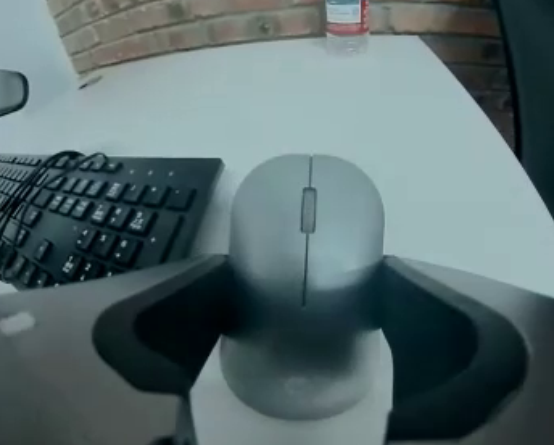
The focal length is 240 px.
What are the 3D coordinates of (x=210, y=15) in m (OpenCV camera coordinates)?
(-0.143, -0.381, 0.349)

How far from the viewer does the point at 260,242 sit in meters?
0.093

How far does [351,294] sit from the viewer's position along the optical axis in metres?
0.087

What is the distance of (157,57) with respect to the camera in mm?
440

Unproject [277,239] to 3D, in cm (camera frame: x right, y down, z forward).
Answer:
(0.0, 0.6, 9.0)

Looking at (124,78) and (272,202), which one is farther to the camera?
(124,78)

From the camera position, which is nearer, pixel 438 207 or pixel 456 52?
pixel 438 207

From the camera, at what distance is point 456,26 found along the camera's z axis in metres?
0.267

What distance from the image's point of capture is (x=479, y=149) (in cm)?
15.7

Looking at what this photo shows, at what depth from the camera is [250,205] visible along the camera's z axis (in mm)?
96

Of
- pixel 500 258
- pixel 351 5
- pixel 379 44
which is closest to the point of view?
pixel 500 258

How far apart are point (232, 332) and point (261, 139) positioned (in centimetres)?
16.5

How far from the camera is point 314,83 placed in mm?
256

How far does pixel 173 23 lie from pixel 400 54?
45.0 cm

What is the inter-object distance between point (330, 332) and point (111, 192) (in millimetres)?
158

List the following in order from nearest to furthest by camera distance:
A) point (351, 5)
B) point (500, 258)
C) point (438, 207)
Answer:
point (500, 258)
point (438, 207)
point (351, 5)

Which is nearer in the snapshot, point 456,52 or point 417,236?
point 417,236

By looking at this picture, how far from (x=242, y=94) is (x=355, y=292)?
0.265 metres

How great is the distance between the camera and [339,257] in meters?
0.086

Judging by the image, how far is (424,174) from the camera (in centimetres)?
15.9

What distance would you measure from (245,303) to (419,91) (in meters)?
0.263

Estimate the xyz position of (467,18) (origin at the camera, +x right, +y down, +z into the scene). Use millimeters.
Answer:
(340, -335, 248)

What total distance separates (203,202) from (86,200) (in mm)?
90
